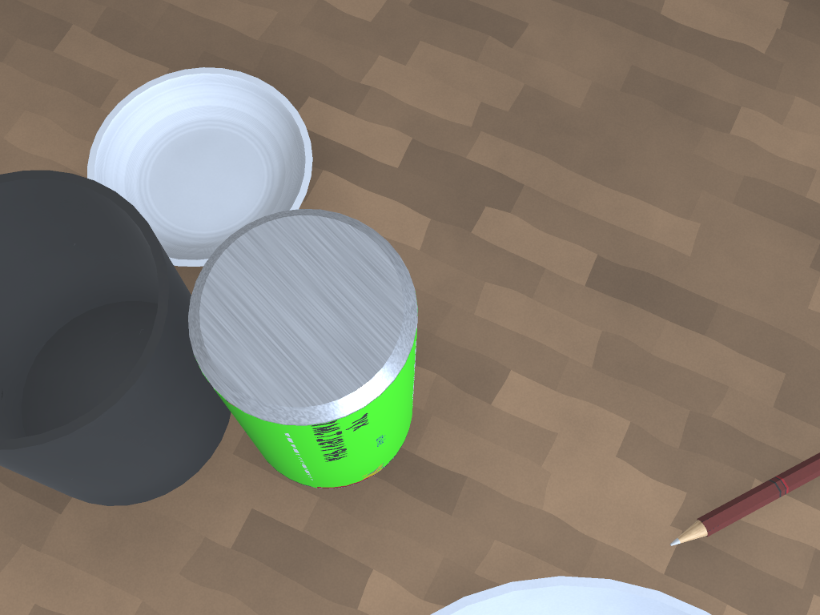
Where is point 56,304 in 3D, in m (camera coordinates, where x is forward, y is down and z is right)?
(0.368, -0.001, -0.140)

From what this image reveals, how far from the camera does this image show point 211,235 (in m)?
0.399

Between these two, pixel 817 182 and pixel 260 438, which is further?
pixel 817 182

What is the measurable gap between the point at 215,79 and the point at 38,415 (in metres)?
0.162

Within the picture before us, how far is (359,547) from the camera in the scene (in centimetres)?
35.9

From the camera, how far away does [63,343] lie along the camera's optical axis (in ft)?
1.252

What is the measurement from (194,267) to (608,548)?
0.206 metres

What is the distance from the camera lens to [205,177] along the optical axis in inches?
16.08

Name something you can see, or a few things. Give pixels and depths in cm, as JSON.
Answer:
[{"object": "can", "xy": [311, 343], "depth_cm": 25.9}]

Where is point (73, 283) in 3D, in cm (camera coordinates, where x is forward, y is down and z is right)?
(36.1, -0.9, -13.1)

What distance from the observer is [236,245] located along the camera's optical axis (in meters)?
0.269

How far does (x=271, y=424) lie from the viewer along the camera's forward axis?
0.259 metres

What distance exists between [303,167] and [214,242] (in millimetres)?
50

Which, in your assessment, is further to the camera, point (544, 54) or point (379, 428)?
point (544, 54)

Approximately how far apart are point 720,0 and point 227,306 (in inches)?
12.27

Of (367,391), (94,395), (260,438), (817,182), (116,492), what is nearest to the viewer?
(367,391)

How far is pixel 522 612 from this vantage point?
0.320 meters

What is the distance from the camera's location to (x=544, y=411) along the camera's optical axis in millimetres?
379
